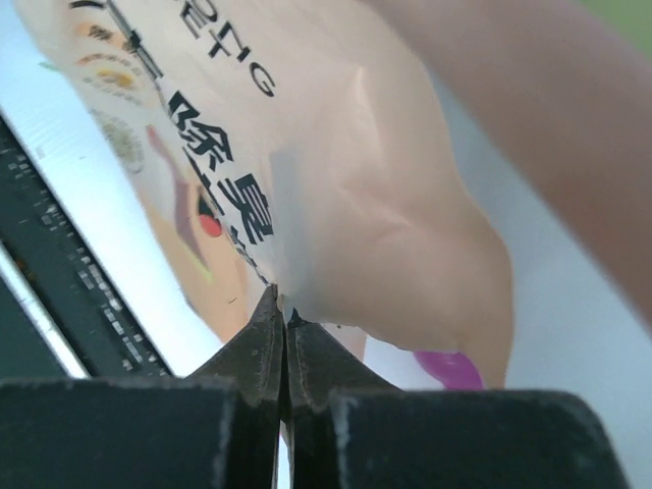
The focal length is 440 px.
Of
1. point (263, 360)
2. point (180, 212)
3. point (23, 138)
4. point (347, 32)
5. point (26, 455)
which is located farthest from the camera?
point (23, 138)

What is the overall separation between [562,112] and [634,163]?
6.2 centimetres

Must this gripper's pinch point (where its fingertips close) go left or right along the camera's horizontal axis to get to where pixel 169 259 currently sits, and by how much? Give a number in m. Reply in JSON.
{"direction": "left", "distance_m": 0.094}

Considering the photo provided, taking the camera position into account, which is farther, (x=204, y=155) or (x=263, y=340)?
(x=204, y=155)

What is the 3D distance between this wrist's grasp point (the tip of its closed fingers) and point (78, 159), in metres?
0.243

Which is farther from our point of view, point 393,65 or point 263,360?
point 393,65

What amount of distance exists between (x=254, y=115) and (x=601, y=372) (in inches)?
13.99

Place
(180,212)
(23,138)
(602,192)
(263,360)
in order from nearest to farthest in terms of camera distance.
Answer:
1. (263,360)
2. (180,212)
3. (23,138)
4. (602,192)

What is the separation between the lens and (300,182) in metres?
0.121

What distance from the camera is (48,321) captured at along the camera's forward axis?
12.03 inches

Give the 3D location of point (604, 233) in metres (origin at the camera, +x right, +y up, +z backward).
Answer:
(0.206, 0.008, -0.342)

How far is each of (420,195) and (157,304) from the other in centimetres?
25.2

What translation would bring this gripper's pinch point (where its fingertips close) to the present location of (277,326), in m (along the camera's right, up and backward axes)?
(0.002, -0.003, 0.043)

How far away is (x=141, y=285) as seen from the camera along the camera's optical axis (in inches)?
12.39

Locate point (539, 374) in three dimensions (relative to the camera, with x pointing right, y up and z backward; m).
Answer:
(0.164, -0.100, -0.351)

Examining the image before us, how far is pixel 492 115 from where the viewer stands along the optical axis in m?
0.335

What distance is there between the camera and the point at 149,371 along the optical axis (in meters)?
0.316

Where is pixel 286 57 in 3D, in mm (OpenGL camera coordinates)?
(-11, 50, -117)

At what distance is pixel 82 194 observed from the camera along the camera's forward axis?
308 millimetres

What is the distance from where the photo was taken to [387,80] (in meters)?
0.117

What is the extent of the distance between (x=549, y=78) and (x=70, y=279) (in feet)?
1.238

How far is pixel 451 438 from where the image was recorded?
1.26 inches

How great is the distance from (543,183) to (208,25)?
29.5 centimetres

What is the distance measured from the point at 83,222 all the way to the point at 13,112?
0.095 metres

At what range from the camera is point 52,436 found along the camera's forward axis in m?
0.029

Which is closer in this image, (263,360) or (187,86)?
(263,360)

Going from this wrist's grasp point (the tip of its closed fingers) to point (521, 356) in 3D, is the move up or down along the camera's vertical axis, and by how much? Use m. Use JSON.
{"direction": "down", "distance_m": 0.069}
